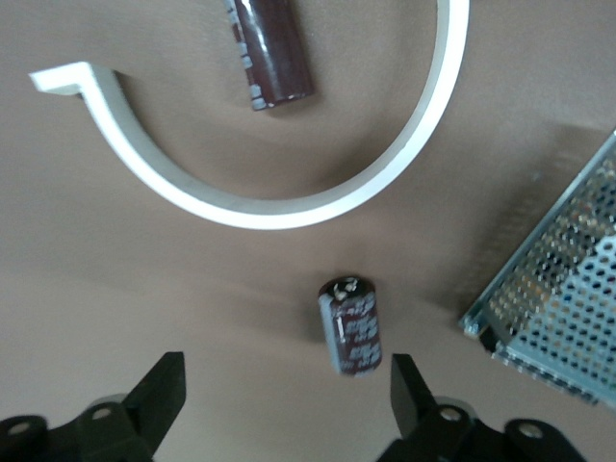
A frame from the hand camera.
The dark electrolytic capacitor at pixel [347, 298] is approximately 2.8cm in width.
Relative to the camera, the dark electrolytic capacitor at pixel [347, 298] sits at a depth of 19.1cm.
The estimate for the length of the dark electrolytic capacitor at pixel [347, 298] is 5.2cm.
